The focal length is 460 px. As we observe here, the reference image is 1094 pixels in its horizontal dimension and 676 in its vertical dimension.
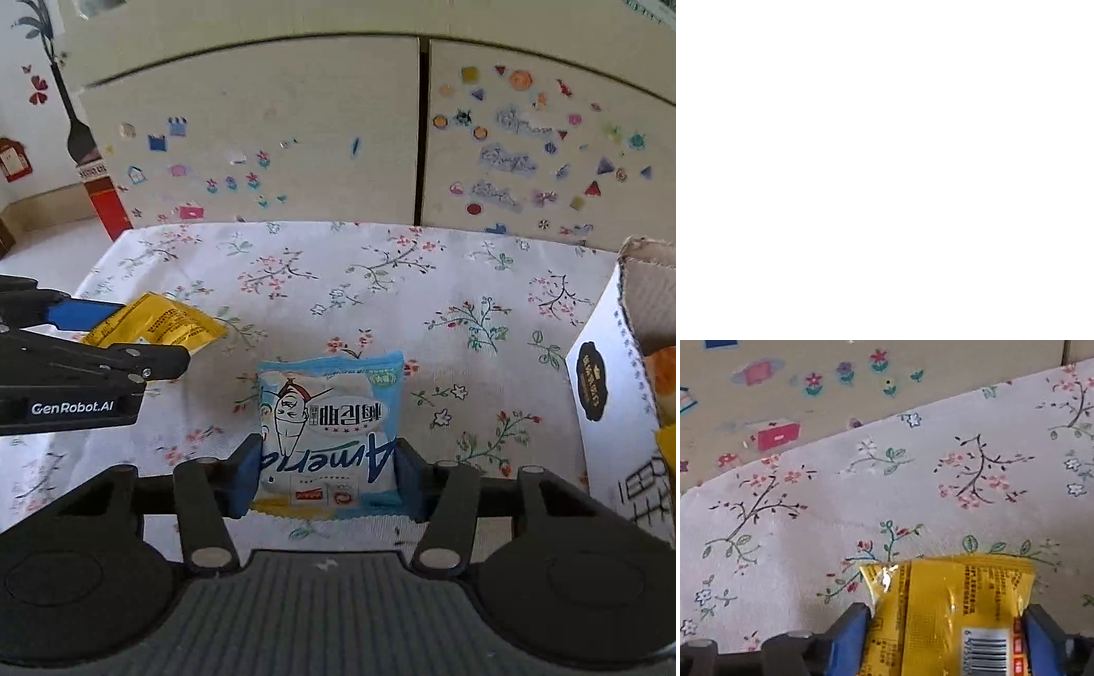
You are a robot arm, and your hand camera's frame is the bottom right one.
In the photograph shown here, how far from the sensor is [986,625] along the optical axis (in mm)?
137

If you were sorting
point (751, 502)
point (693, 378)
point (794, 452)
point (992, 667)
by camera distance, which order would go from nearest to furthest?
1. point (992, 667)
2. point (693, 378)
3. point (751, 502)
4. point (794, 452)

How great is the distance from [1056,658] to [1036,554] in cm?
9.9

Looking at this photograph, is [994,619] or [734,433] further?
[734,433]

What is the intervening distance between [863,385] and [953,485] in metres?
0.08

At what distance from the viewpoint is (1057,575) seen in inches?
7.31

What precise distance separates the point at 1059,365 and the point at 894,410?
0.388ft

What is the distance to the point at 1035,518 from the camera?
0.21 m

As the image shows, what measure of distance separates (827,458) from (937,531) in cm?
8.3

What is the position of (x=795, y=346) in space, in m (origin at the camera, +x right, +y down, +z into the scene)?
(-0.047, -0.081, 0.218)

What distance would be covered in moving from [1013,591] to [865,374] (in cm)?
15.1

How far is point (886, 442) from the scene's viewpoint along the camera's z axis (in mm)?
258

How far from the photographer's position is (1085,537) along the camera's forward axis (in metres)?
0.20

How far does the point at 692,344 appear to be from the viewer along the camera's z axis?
0.648 feet

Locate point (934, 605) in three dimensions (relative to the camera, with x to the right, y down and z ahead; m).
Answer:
(0.015, 0.031, 0.142)

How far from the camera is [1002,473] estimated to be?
0.23m

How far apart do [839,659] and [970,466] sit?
152 millimetres

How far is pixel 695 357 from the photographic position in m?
0.20

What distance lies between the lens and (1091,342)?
0.915ft

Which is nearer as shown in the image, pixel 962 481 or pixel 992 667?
pixel 992 667

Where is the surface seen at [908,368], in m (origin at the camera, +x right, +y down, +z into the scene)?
(0.011, -0.079, 0.251)

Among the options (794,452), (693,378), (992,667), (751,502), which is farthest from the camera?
(794,452)
